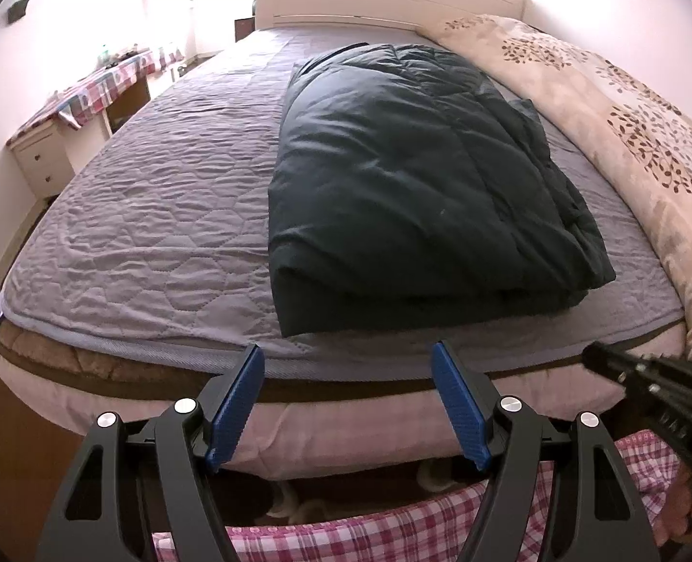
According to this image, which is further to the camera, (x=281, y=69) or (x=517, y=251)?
(x=281, y=69)

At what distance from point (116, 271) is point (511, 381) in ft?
1.13

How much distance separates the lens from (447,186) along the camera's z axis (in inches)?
5.51

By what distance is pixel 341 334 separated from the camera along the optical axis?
196 mm

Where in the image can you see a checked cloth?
(92, 96)

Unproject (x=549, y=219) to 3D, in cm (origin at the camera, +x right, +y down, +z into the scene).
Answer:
(12.8, -3.8, 15.0)

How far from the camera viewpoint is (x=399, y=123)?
150 mm

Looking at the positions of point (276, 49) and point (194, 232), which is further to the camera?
point (276, 49)

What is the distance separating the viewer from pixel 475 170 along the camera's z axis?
0.14 m

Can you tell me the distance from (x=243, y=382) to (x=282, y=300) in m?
0.07

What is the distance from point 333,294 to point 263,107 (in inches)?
16.12

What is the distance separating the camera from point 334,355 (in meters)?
0.19

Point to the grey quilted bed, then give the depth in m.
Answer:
(149,216), 0.251 m

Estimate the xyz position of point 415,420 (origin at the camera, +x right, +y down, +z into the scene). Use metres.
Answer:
(0.048, 0.097, 0.184)

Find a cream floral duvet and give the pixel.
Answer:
[642,125]

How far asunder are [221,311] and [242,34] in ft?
10.38

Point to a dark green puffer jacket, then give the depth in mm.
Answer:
[414, 188], 138 mm

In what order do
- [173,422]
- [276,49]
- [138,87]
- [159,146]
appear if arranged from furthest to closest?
[138,87] > [276,49] > [159,146] > [173,422]

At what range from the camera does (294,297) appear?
152mm

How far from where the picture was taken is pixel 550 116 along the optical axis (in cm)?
53.5

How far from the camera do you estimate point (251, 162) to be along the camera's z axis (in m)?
0.31
